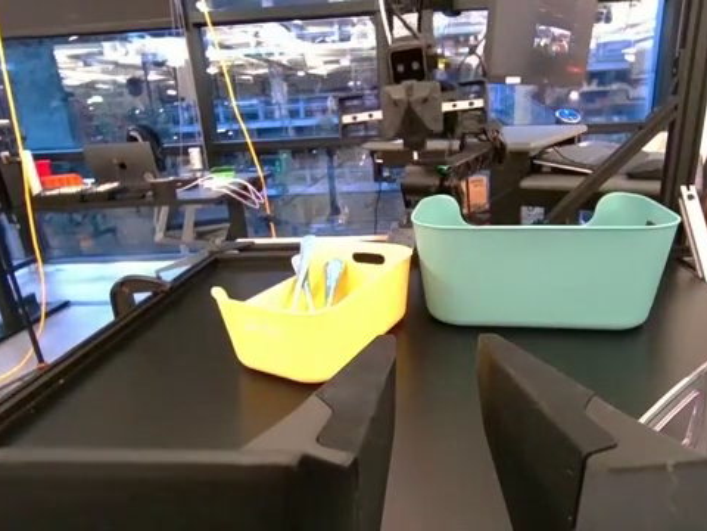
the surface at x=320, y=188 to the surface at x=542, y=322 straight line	3.188 m.
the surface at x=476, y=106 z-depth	0.565 m.
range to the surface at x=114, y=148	2.326 m.
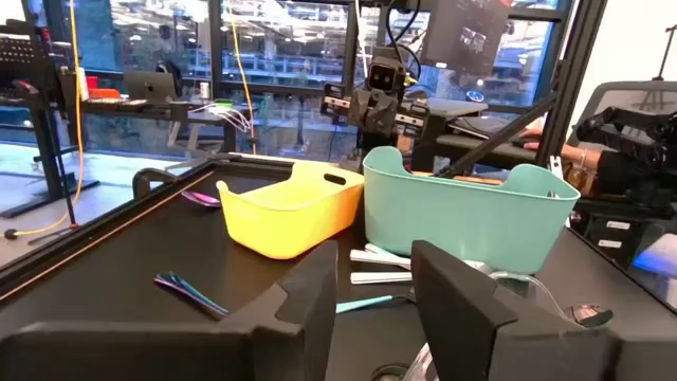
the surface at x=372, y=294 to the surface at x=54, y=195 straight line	3.057 m.
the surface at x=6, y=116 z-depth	3.212 m.
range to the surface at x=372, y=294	0.384 m.
